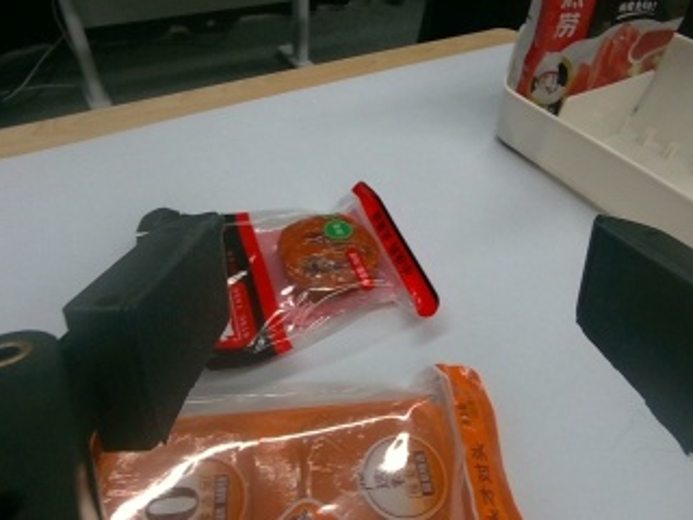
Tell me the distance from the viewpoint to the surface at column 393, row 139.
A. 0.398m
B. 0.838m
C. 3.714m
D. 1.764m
A. 0.398m

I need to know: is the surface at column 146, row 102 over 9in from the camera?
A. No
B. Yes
B. Yes

